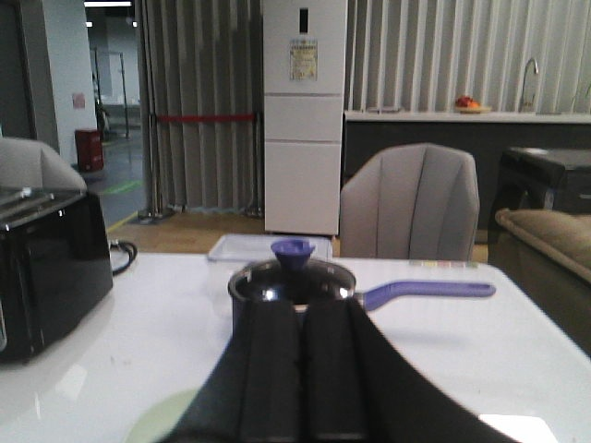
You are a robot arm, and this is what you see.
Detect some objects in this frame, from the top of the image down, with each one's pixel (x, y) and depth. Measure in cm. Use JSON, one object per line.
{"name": "gray upholstered chair", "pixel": [23, 162], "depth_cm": 172.1}
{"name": "gray upholstered chair", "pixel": [418, 201], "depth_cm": 168.1}
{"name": "brown pillow", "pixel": [564, 238], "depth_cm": 139.4}
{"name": "black toaster oven", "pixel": [55, 263], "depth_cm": 61.4}
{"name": "black pot with lid", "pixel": [296, 278], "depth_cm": 60.3}

